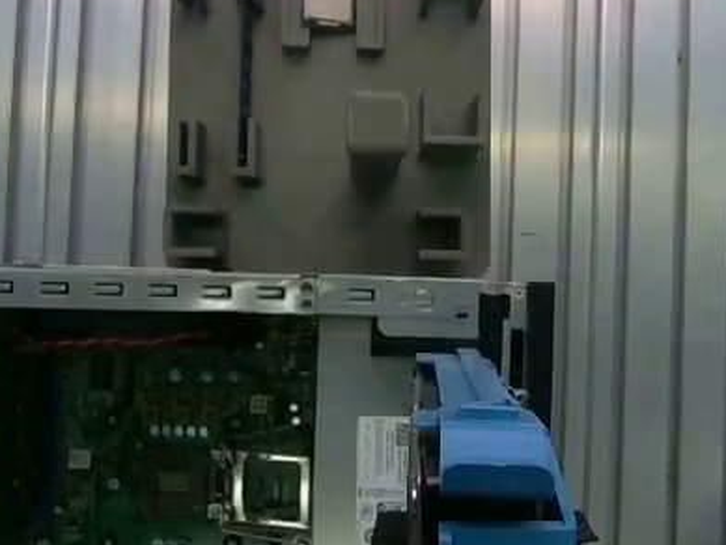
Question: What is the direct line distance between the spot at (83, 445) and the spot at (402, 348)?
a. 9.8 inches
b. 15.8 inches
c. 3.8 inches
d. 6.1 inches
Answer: a

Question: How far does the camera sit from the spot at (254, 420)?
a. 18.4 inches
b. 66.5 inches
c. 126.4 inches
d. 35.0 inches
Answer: a

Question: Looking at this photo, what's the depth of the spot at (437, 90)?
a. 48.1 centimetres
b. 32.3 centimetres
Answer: a

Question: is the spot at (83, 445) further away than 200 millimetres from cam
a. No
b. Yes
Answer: b

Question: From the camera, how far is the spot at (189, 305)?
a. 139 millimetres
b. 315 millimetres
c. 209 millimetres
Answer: b

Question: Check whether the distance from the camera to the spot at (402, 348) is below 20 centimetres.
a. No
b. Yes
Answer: a

